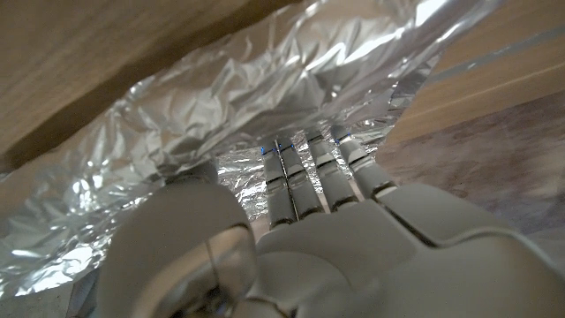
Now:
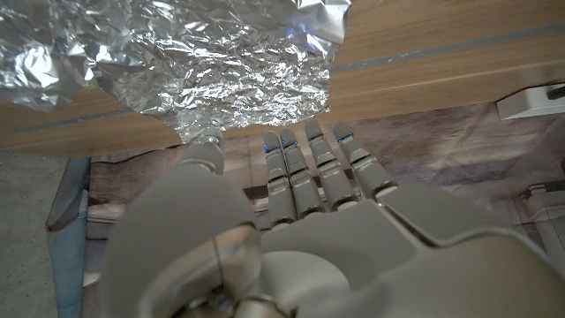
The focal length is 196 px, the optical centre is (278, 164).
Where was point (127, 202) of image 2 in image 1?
hidden
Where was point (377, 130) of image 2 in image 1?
[433, 153]
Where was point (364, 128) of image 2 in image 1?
[413, 154]
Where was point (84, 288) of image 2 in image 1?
out of view
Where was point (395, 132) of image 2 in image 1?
[463, 151]
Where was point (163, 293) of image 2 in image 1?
on the gripper
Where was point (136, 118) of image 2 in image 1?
hidden
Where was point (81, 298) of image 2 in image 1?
out of view
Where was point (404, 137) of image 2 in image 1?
[479, 155]
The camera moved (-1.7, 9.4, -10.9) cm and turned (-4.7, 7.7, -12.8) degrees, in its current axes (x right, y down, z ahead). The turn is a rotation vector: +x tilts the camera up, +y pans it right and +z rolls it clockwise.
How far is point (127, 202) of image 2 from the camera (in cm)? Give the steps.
In image 1: hidden, so can't triangulate
Estimated depth ≈ 70.0 cm
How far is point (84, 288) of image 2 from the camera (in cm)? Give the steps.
In image 1: out of view, so can't triangulate
Estimated depth ≈ 64.3 cm
